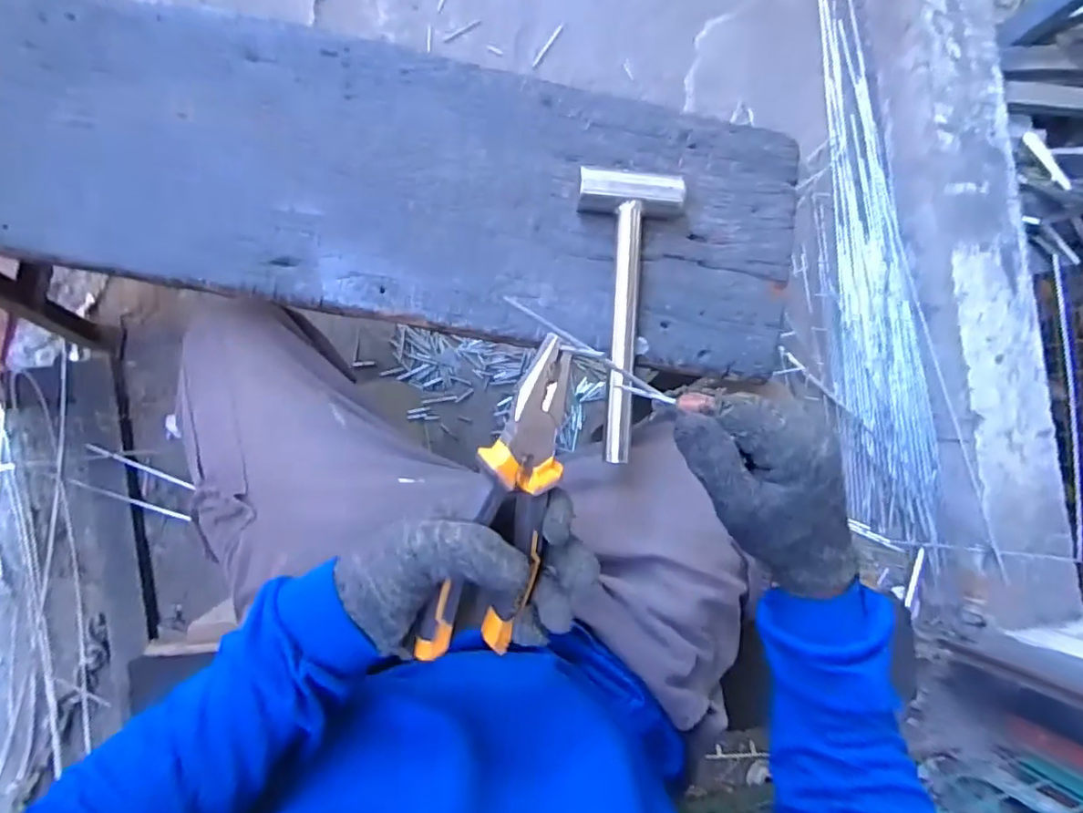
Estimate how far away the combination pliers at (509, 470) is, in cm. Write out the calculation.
Opposite edges: (553, 334), (440, 657)
Actual span across the line of sight ≈ 19.6 cm
Span in pixels = √((553 - 440)² + (657 - 334)²) = 342 px
Focal length ≈ 610 px
Distance from the camera = focal length × actual span / span in pixels = 610 × 19.6 / 342 = 35.0 cm
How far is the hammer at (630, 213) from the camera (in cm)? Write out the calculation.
Opposite edges: (640, 173), (610, 463)
Actual span across the line of sight ≈ 26.4 cm
Span in pixels = √((640 - 610)² + (463 - 173)²) = 292 px
Distance from the camera = focal length × actual span / span in pixels = 610 × 26.4 / 292 = 55.2 cm
